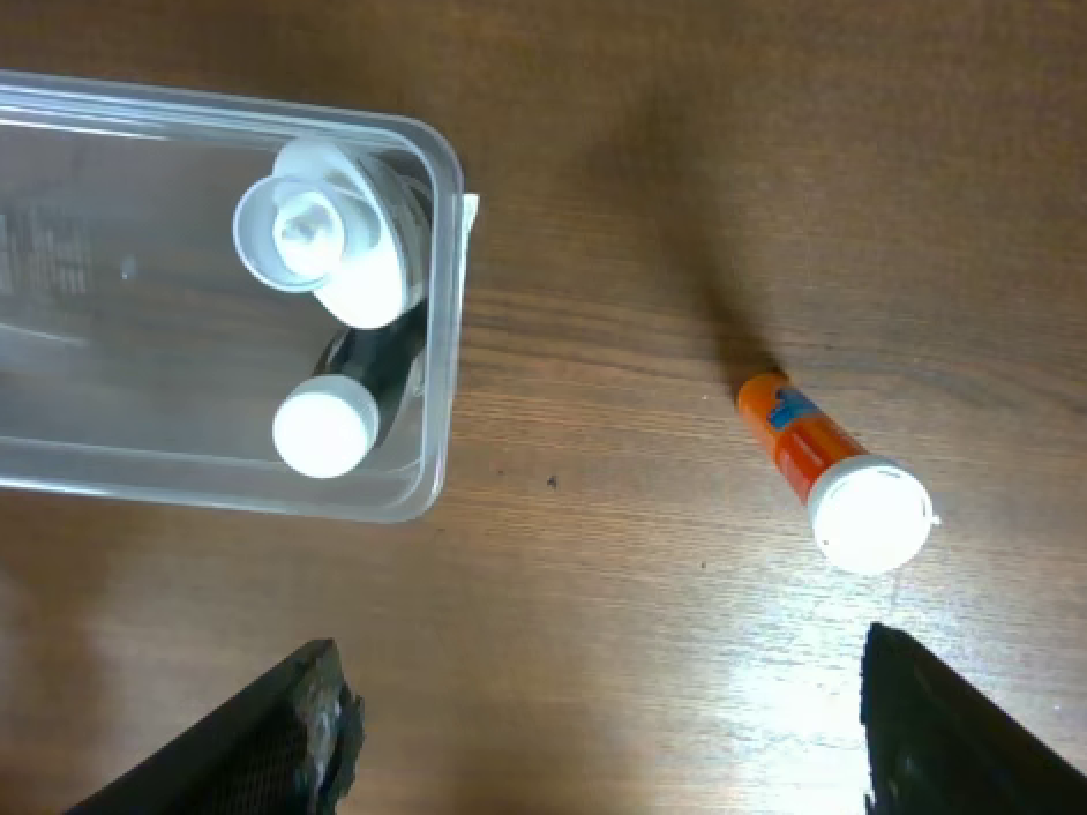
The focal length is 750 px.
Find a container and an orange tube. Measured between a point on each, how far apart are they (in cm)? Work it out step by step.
Container: at (448, 294), depth ≈ 24.1 cm
Orange tube: at (825, 458), depth ≈ 24.0 cm
Gap in the image plane ≈ 13.2 cm
Depth gap = 24.1 − 24.0 = 0.1 cm
Distance = √(gap in the image plane² + depth gap²) = √(13.2² + 0.1²) = 13.2 cm
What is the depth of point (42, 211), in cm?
32.8
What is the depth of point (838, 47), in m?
0.309
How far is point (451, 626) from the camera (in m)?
0.383
